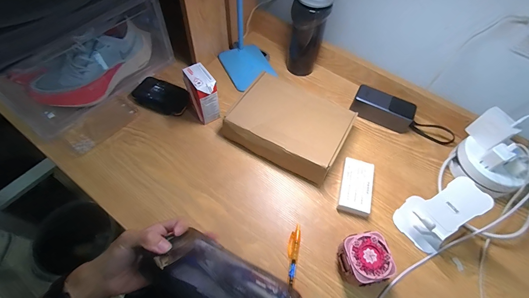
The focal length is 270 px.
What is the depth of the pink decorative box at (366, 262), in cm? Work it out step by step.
Edge pixels: (337, 259), (393, 259)
Real size ≈ 8.9 cm
Size in the image = 393 - 337 = 56 px
Distance from the camera = focal length × real size / size in the image = 270 × 8.9 / 56 = 42.9 cm
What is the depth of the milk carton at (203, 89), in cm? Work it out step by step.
Edge pixels: (193, 64), (214, 120)
Real size ≈ 12.3 cm
Size in the image = √((214 - 193)² + (120 - 64)²) = 60 px
Distance from the camera = focal length × real size / size in the image = 270 × 12.3 / 60 = 55.4 cm
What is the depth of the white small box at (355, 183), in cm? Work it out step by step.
Edge pixels: (361, 160), (352, 214)
Real size ≈ 10.3 cm
Size in the image = √((361 - 352)² + (214 - 160)²) = 55 px
Distance from the camera = focal length × real size / size in the image = 270 × 10.3 / 55 = 50.6 cm
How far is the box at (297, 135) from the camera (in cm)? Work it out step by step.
Edge pixels: (236, 101), (340, 151)
Real size ≈ 23.9 cm
Size in the image = √((340 - 236)² + (151 - 101)²) = 115 px
Distance from the camera = focal length × real size / size in the image = 270 × 23.9 / 115 = 56.1 cm
